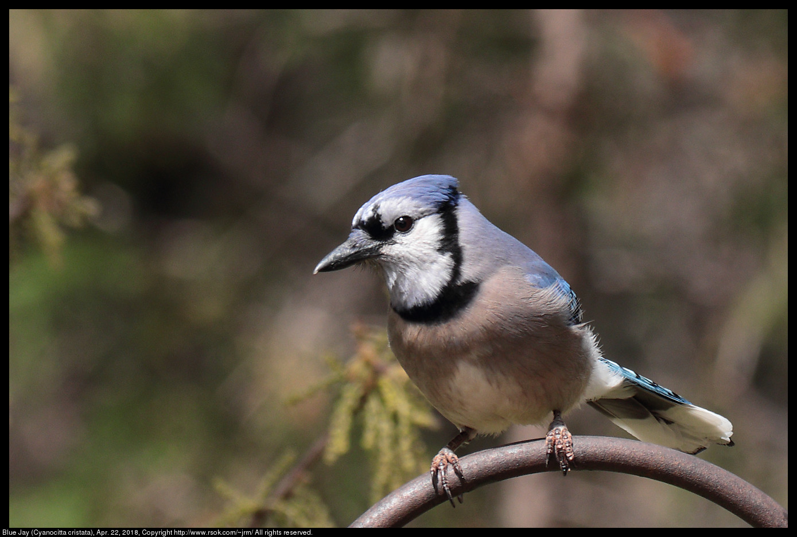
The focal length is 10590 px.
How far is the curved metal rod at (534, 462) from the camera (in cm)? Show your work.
Edges: (352, 522), (787, 519)
True span ≈ 16.3 cm
Span in pixels = sqrt((787 - 352)^2 + (522 - 519)^2) = 435 px
Distance from the camera = focal length * true span / span in pixels = 10590 * 16.3 / 435 = 396.8 cm
